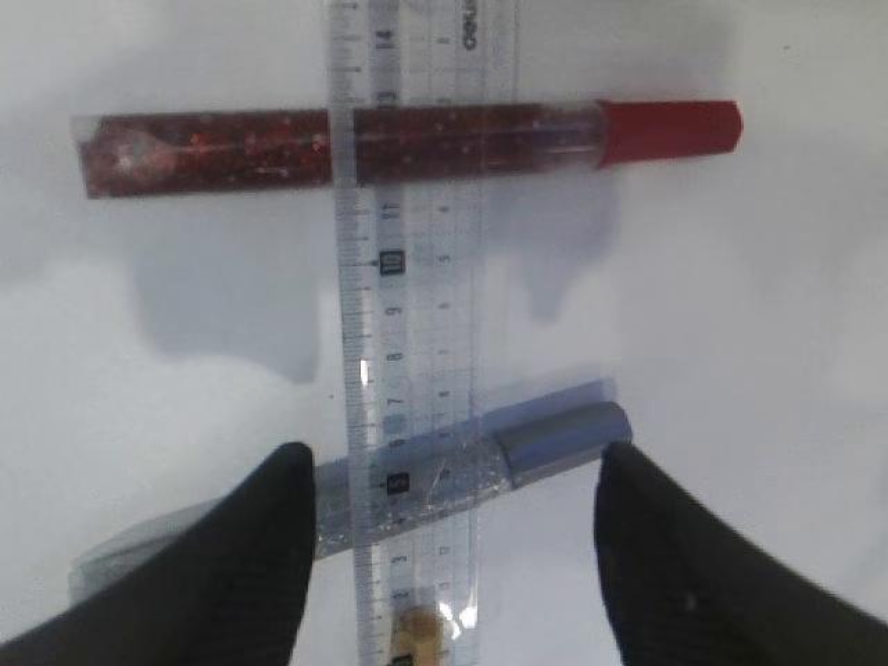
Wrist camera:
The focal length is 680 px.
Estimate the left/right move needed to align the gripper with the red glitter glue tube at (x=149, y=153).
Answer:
5.3 centimeters left.
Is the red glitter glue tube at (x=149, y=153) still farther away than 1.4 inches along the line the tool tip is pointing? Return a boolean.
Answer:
False
